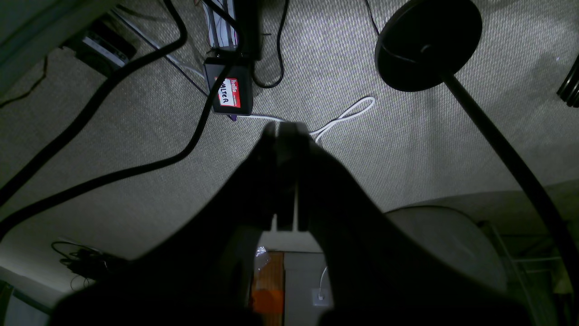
Input: Give the depth of the spot at (73,81) relative to the camera. Answer in a sentence.
Output: Looking through the camera, the spot at (73,81) is about 0.647 m away.
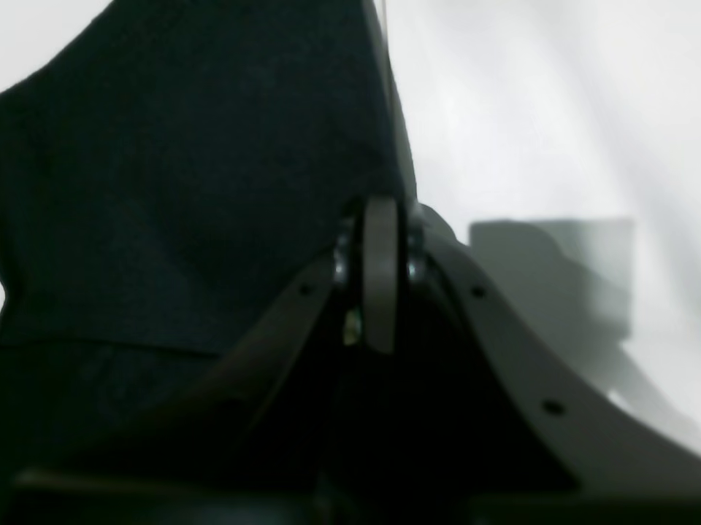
Input: Give the depth of the spot at (675,174) relative to the camera. Answer in a sentence.
Output: Looking through the camera, the spot at (675,174) is about 0.091 m away.
